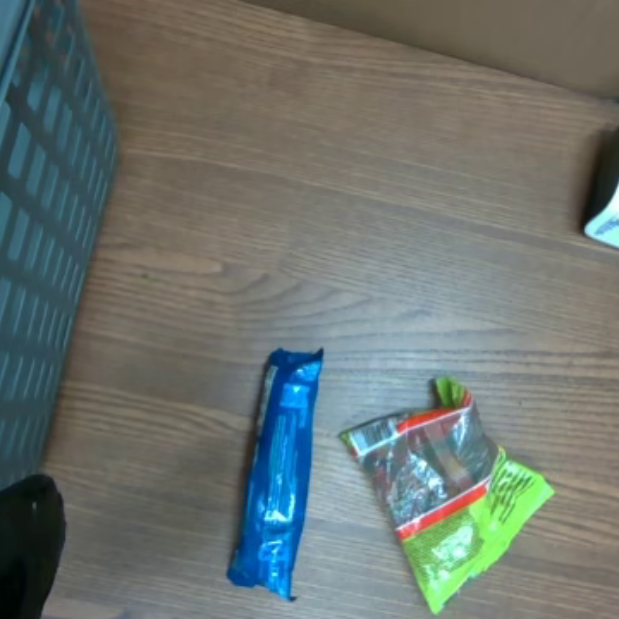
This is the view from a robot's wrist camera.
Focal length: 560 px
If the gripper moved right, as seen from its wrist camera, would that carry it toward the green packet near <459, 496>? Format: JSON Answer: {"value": "yes"}
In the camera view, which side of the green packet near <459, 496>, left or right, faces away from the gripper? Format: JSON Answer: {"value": "right"}
